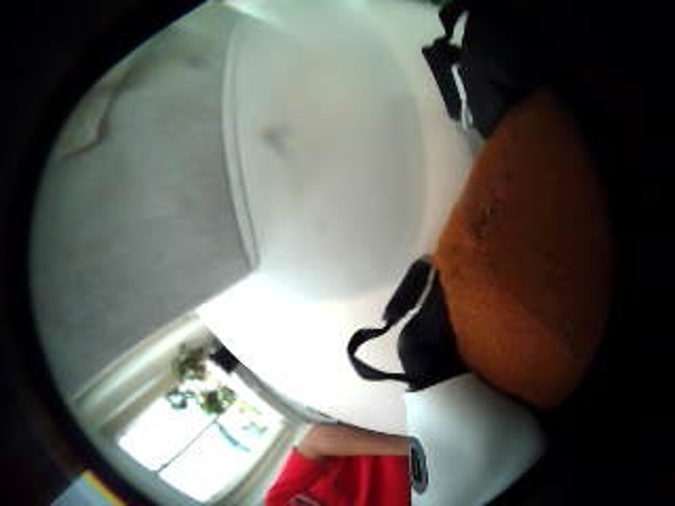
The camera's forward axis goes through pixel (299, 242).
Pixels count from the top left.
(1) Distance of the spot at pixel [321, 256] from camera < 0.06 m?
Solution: No.
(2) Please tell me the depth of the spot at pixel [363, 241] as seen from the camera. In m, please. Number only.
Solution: 0.082
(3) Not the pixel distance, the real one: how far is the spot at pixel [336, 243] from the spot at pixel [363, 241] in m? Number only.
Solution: 0.016
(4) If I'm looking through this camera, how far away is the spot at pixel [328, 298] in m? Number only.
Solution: 0.111
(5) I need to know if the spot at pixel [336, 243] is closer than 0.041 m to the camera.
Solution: No.
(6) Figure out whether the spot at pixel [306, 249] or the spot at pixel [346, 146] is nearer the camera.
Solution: spot at pixel [346, 146]
